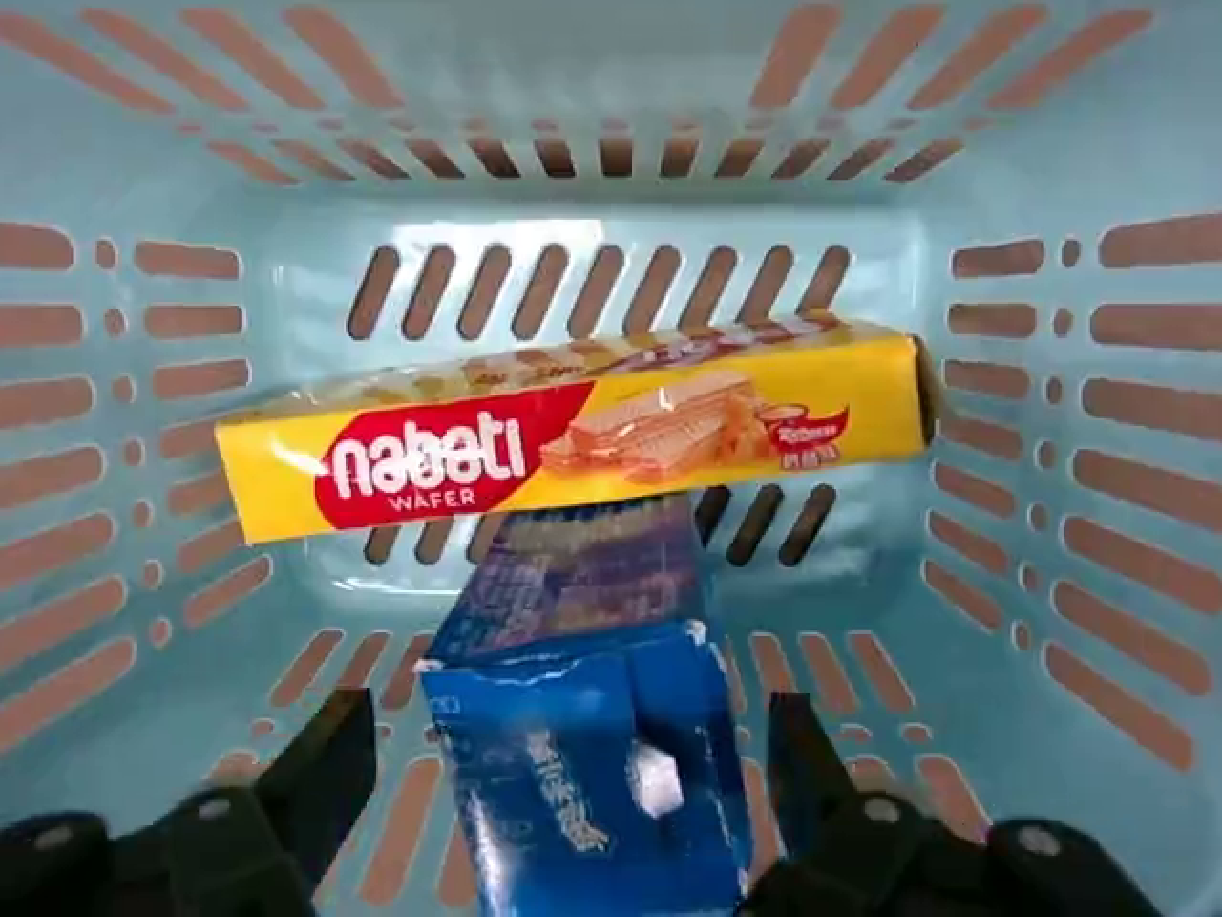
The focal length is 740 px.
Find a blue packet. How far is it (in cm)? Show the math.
Pixel: (592, 784)
Opposite edges: (441, 740), (728, 696)
Apparent size = sqrt((728 - 441)^2 + (740 - 696)^2) = 290 px
Real size ≈ 5.3 cm
Depth = focal length * real size / apparent size = 740 * 5.3 / 290 = 13.5 cm
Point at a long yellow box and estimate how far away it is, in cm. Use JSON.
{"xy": [573, 438], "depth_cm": 20.5}
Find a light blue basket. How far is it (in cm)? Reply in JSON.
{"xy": [1070, 287], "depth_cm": 20.4}
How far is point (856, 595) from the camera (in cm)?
30.9
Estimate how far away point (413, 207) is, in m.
0.283
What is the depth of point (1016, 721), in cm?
22.0
